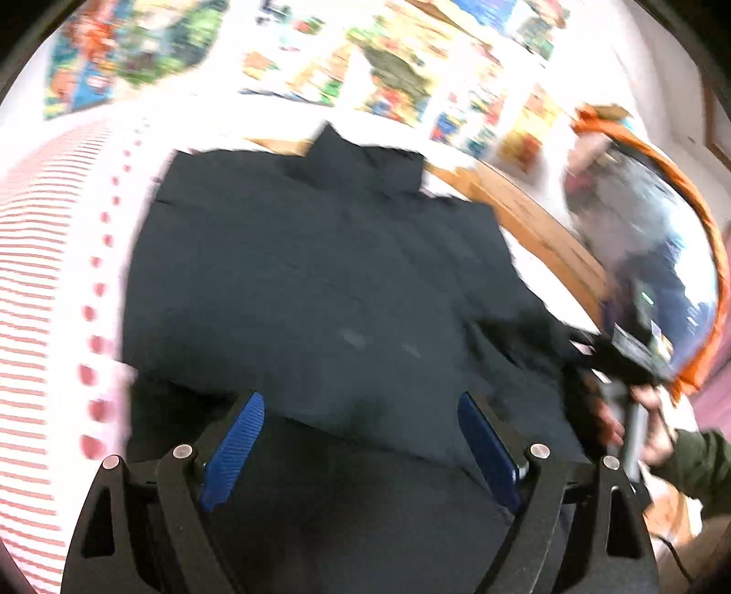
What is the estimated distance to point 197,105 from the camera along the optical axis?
1.381ft

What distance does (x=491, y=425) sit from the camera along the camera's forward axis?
7.9cm

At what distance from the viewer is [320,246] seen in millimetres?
308

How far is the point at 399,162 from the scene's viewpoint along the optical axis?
0.428 m

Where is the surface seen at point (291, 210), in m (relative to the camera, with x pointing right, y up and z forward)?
(-0.087, 0.128, 0.321)

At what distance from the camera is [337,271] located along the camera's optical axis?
0.296m

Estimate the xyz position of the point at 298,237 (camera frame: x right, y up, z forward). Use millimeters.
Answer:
(-71, 86, 302)

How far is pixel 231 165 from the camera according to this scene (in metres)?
0.306

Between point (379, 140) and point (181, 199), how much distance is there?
0.626 metres

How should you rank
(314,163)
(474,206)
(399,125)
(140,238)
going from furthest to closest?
(399,125)
(474,206)
(314,163)
(140,238)

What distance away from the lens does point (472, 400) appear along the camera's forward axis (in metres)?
0.094

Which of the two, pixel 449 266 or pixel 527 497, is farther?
pixel 449 266

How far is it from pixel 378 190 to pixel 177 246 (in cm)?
32.6

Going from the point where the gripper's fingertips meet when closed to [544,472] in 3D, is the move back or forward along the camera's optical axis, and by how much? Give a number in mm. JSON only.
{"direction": "back", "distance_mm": 76}

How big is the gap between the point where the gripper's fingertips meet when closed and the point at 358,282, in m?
0.182

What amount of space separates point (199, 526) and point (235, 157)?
0.403 meters

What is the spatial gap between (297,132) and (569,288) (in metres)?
0.774

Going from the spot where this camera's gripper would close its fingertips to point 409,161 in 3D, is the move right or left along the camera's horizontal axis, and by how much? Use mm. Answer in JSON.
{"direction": "right", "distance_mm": 82}

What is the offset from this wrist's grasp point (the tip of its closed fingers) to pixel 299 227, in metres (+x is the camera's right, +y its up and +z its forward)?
(-0.073, 0.137, 0.181)

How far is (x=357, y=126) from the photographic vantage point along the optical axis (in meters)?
0.624

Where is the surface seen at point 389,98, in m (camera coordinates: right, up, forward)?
(0.071, 0.569, 0.577)

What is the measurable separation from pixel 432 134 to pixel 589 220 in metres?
0.511

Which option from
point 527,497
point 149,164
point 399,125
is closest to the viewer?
point 527,497

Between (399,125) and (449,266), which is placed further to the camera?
(399,125)

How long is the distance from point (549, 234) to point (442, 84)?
1.676ft

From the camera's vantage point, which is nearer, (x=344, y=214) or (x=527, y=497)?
(x=527, y=497)

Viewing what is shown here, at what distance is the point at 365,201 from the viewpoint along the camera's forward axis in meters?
0.413
